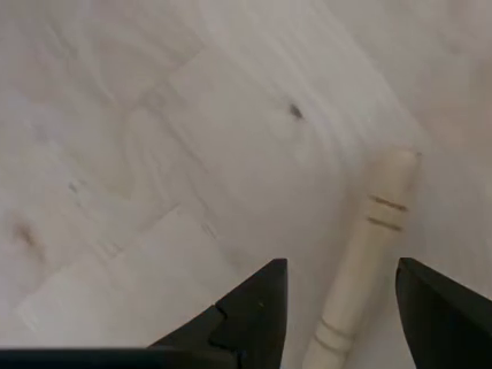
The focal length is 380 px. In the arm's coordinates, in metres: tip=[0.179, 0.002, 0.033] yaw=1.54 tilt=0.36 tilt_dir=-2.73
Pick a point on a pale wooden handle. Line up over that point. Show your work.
Pale wooden handle: at (383, 212)
Spot straight below the gripper: (345, 251)
Gap right in the image ≈ 0.015 m
Gap up in the image ≈ 0.016 m
Image right, in the arm's axes = (cos(yaw), sin(yaw)) = (cos(1.54), sin(1.54)) = (0.031, 1.000)
Image up, in the arm's axes = (-sin(yaw), cos(yaw)) = (-1.000, 0.031)
Move = gap right × image right + gap up × image up = 0.015 × (0.031, 1.000) + 0.016 × (-1.000, 0.031) = (-0.016, 0.015) m
New position = tip + move = (0.179, 0.002) + (-0.016, 0.015) = (0.163, 0.017) m
Length of the move = √((-0.016)² + 0.015²) = 0.022 m
Already lined up (within 0.02 m)? 0.022 ≥ 0.02, so no
